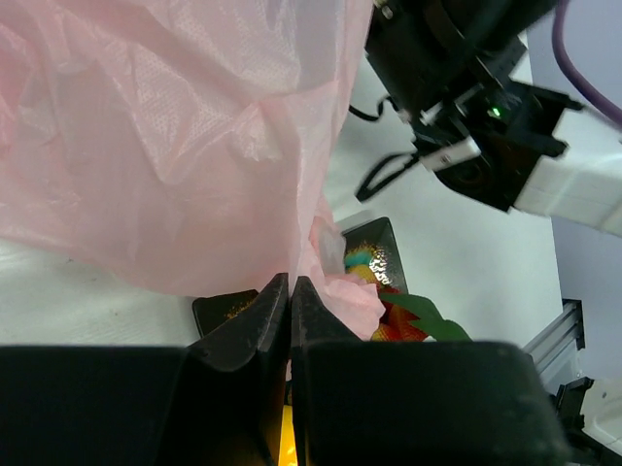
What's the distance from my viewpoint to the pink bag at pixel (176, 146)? It's roughly 22.2 cm from the lens.
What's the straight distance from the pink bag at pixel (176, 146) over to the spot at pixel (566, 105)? Close to 24.8 cm.
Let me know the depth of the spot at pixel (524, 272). 58.3 cm.
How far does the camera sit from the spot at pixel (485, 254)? 51.5 cm from the camera.
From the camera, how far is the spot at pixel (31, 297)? 21.8 cm or so.
